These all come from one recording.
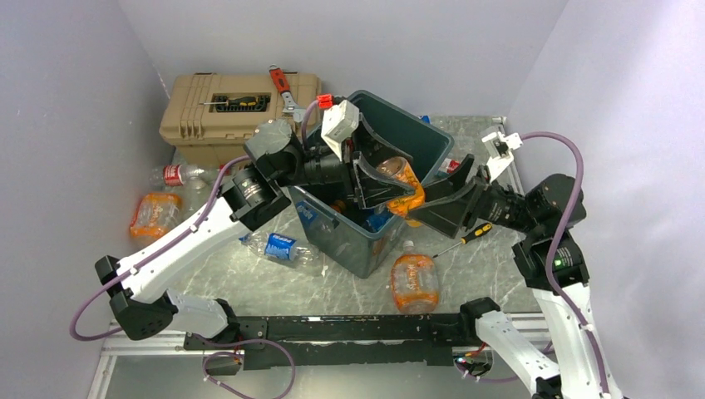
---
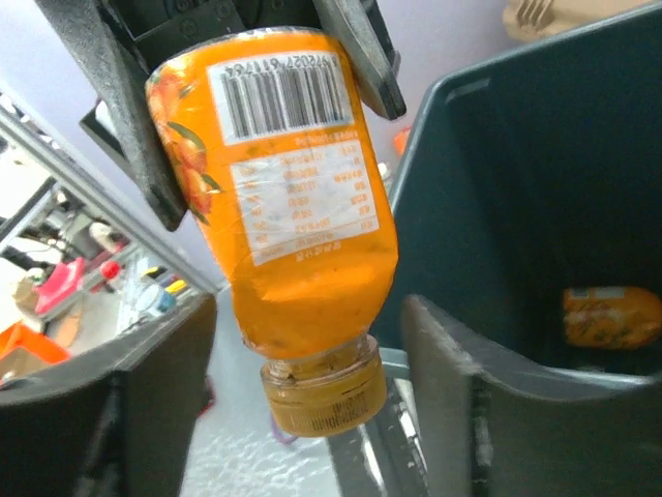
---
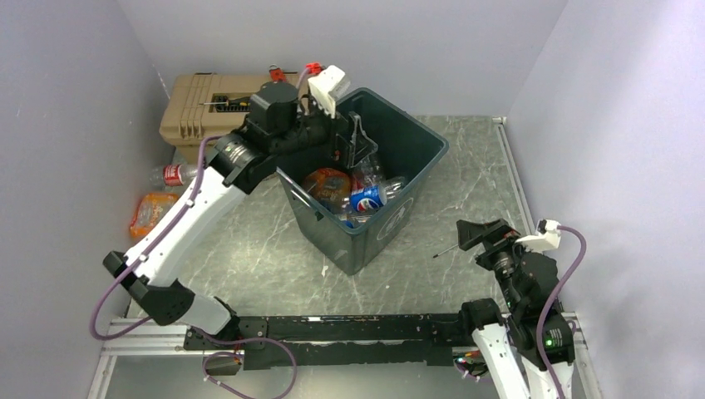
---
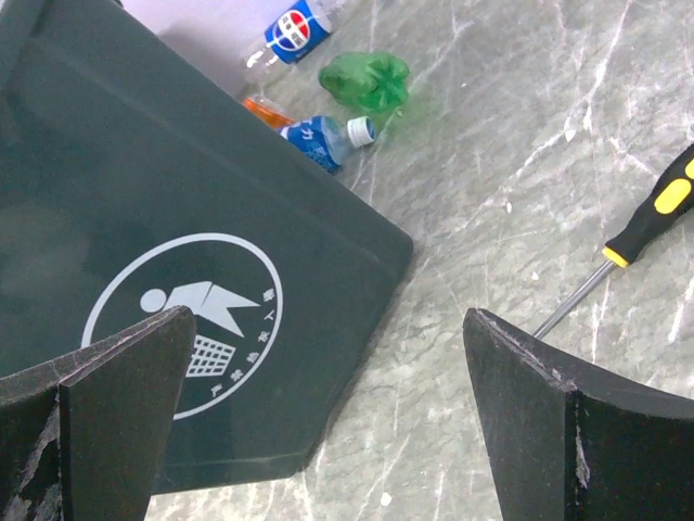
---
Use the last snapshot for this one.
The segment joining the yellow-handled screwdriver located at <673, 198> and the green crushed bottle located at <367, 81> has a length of 293mm.
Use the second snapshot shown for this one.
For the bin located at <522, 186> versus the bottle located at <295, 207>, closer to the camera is the bottle.
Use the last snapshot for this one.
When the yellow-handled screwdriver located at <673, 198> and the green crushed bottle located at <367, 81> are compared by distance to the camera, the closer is the yellow-handled screwdriver.
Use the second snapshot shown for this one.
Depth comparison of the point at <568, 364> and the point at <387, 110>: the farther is the point at <568, 364>.
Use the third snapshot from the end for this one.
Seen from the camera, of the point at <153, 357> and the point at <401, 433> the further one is the point at <401, 433>.
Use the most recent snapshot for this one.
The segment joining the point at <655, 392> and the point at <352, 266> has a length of 300mm.
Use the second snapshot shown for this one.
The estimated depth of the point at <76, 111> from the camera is 771mm.
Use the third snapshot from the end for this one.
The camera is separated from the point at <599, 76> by 333mm.
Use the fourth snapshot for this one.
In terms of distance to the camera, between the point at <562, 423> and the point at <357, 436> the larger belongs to the point at <357, 436>.
